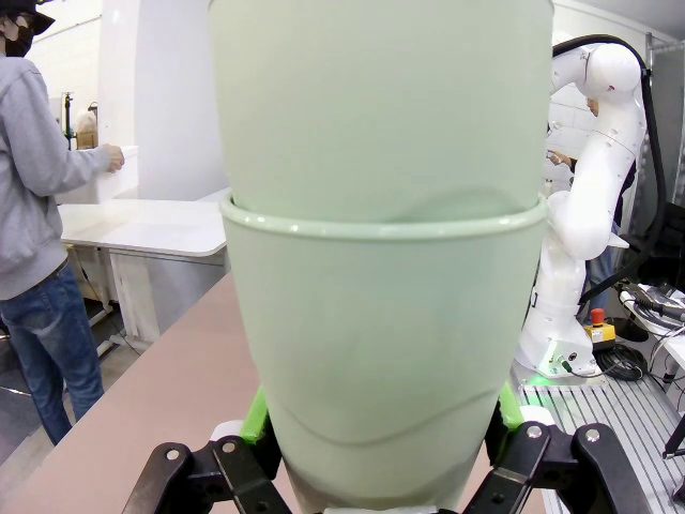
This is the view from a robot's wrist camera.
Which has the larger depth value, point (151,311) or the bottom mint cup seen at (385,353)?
Point (151,311).

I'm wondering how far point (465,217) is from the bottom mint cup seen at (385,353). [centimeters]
2.9cm.

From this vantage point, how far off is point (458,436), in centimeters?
8.8cm.

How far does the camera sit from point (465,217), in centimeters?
6.3cm.

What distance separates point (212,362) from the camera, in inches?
22.9in.

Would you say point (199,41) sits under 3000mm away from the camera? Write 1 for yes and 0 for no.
1

